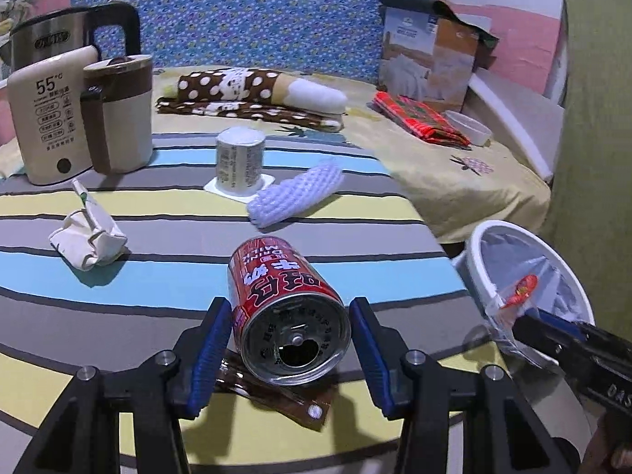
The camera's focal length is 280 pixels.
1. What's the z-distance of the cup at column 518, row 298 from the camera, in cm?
It's roughly 12.9 cm from the lens.
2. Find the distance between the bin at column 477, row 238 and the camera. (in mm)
About 284 mm.
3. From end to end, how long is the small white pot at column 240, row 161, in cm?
Around 7.6 cm, longest side.
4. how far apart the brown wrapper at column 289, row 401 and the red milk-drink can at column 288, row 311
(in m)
approx 0.065 m
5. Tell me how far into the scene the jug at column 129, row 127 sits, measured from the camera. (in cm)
Somewhere near 26.4 cm.
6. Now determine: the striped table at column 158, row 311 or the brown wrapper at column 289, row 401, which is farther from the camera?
I'd go with the striped table.
